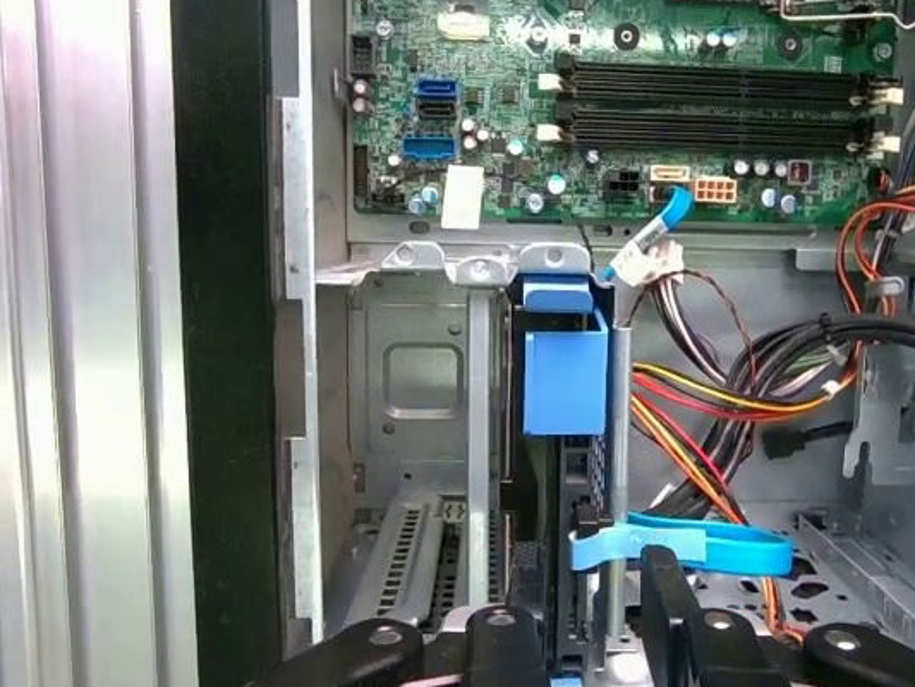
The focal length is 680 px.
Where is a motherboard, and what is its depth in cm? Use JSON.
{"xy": [582, 47], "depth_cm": 29.6}
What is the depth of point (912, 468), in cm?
28.4
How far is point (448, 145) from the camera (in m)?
0.292
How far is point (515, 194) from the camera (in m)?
0.300
